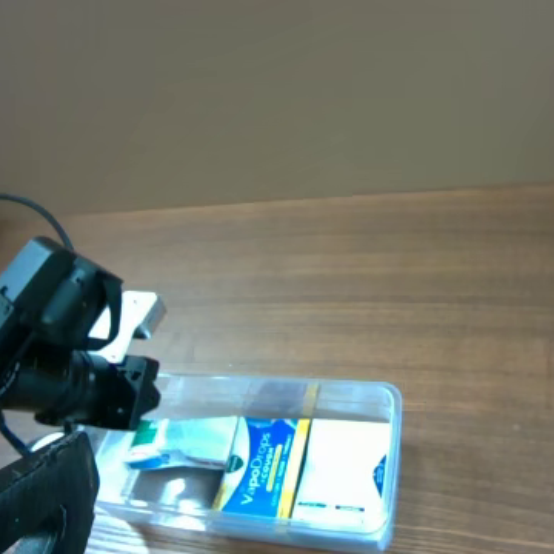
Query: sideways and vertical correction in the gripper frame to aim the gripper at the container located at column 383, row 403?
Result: 0.032 m right, 0.234 m down.
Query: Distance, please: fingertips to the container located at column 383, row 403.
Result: 0.386 m.
